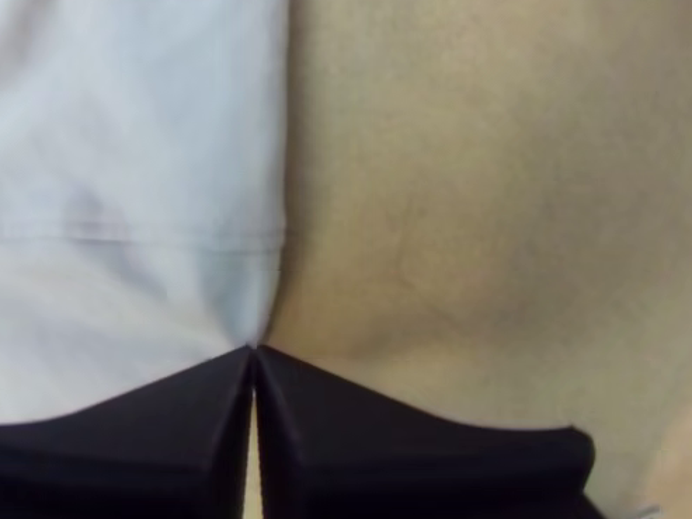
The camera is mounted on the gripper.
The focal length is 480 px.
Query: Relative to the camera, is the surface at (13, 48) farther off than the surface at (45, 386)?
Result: no
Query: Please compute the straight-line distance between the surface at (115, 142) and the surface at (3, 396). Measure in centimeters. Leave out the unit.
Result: 8.9
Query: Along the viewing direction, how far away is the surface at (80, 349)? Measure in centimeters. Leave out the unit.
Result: 11.4
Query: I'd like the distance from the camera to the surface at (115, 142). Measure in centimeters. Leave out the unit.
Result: 10.1
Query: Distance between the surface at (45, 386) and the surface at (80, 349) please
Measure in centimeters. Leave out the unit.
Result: 2.0
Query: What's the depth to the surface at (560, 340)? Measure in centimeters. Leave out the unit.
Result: 12.6
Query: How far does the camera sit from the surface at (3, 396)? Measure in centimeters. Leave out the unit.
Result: 11.7
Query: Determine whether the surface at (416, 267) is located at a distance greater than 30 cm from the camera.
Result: no
